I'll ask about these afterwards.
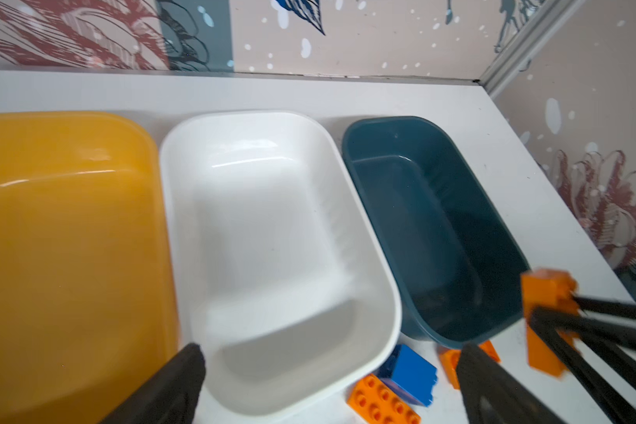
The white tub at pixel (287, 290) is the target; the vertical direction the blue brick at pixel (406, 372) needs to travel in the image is up.
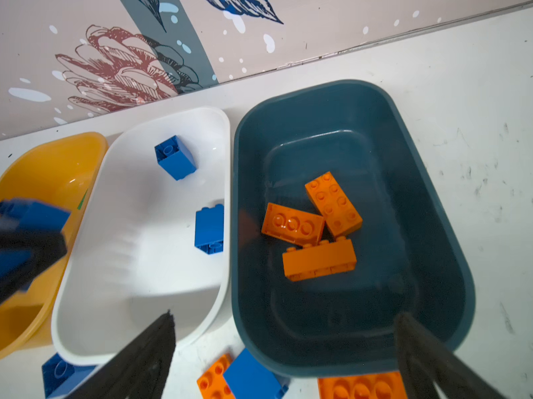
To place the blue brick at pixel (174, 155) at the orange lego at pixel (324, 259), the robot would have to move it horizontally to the right in the image.
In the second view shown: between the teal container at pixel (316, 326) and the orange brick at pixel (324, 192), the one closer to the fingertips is the teal container.
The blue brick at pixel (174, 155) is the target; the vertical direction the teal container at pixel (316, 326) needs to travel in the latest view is up.
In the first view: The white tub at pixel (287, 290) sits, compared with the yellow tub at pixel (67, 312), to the right in the photo.
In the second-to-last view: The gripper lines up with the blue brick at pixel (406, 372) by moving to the right.
